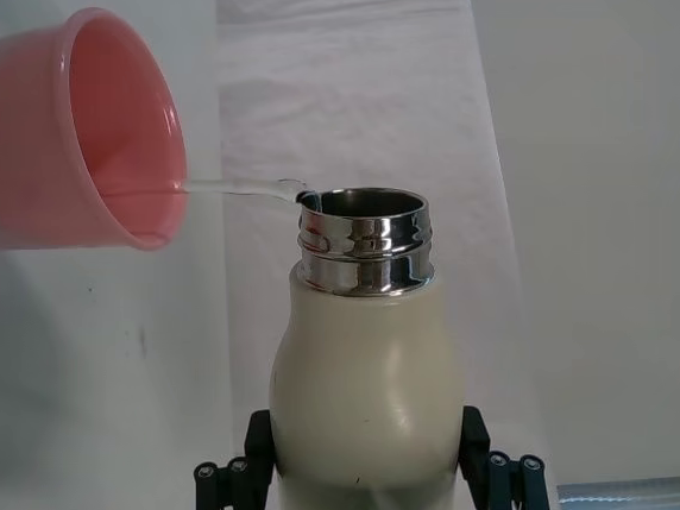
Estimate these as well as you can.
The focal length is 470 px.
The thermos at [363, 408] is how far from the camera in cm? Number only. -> 13.9
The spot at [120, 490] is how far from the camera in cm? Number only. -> 24.4
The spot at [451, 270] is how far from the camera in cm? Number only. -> 50.8
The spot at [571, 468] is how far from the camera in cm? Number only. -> 66.6
